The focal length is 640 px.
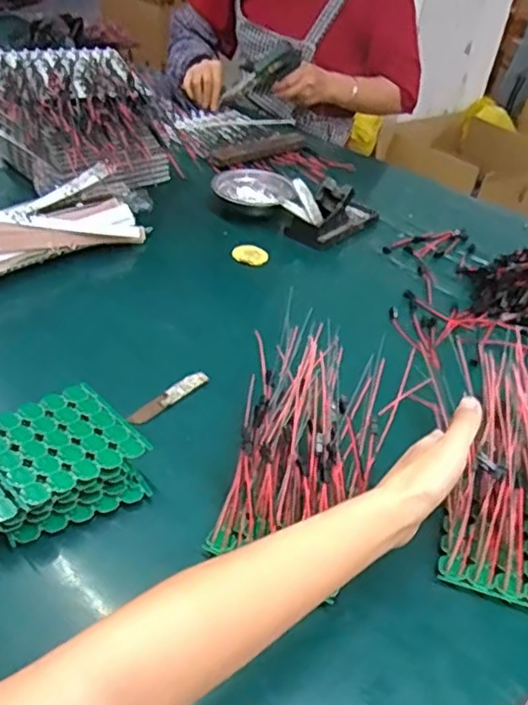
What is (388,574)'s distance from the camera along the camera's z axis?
0.492 m

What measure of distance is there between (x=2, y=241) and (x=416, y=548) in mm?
600

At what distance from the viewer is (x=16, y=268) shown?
2.587 ft

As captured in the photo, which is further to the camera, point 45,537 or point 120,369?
point 120,369

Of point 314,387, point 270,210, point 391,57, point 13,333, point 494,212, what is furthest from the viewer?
point 391,57

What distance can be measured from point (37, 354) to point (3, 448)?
27.2 centimetres

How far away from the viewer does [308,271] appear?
36.39 inches

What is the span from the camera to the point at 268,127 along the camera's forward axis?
1.340 meters

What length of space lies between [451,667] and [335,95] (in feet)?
4.071

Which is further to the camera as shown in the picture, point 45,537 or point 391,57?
point 391,57

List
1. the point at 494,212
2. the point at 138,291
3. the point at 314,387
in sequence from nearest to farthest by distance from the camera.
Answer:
the point at 314,387 < the point at 138,291 < the point at 494,212

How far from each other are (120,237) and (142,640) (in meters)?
0.690

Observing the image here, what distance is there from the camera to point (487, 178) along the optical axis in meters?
2.458

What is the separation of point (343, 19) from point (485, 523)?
1.234 metres

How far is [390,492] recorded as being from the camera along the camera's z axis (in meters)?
0.423

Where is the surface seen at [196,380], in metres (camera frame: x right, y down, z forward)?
(-0.071, 0.030, 0.665)

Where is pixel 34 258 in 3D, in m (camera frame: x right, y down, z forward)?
(-0.292, -0.118, 0.806)

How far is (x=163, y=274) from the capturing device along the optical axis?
89.2 cm

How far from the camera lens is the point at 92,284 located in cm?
83.5

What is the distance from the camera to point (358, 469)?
0.534 metres

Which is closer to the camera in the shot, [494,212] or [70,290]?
[70,290]

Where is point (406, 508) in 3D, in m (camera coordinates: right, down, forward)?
(0.094, 0.104, 0.421)

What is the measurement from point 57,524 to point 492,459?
1.188 ft
